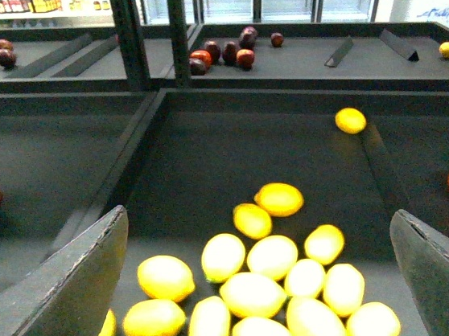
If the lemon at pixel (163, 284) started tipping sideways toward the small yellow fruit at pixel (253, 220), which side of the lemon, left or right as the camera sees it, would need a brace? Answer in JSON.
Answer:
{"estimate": "right"}
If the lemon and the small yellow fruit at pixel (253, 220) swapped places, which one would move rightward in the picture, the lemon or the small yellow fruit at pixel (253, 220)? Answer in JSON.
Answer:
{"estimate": "the lemon"}
